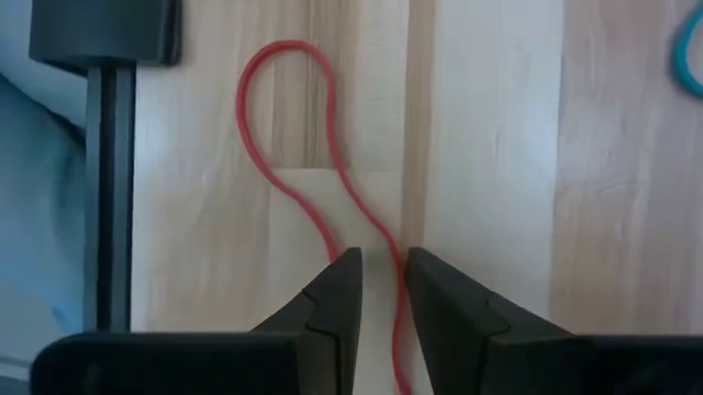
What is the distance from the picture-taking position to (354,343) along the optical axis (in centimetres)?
8.0

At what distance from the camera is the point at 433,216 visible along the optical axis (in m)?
0.106

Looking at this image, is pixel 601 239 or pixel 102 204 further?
pixel 102 204

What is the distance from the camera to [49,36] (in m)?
0.113

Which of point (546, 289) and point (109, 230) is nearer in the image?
point (546, 289)

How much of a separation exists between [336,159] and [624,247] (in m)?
0.083

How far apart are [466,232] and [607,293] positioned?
4.1 centimetres

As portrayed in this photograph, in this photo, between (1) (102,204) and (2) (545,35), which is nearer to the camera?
(2) (545,35)

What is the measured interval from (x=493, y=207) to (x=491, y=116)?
26mm

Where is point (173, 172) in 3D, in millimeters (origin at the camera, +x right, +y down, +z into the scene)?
(-61, -9, 120)

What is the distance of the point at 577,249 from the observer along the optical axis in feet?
0.324

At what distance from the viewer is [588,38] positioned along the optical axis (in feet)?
0.317

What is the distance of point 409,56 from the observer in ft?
0.346

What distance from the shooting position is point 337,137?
11.0cm

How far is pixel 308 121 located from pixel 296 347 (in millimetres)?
86

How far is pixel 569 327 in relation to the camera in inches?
3.93

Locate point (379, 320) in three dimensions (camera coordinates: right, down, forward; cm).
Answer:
(0.8, 3.7, 10.9)
